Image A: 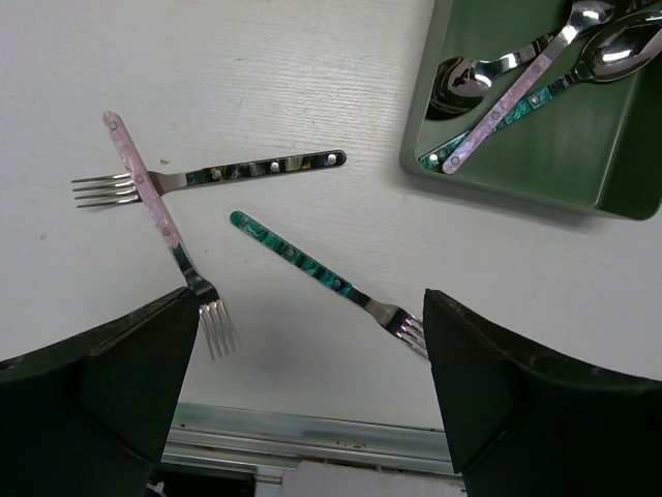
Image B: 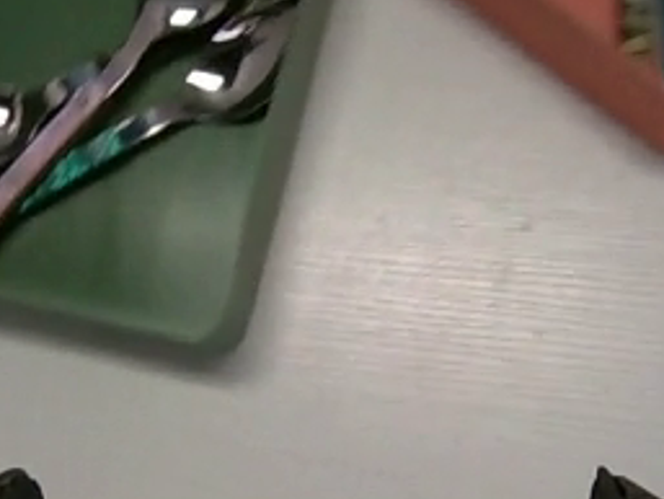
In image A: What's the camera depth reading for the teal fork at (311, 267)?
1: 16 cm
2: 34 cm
2: 34 cm
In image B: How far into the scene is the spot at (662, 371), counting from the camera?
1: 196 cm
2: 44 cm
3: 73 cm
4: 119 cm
2: 44 cm
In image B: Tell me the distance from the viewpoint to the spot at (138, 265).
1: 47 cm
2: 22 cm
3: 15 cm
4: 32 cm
1: 47 cm
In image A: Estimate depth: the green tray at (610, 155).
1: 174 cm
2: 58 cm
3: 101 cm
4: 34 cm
4: 34 cm
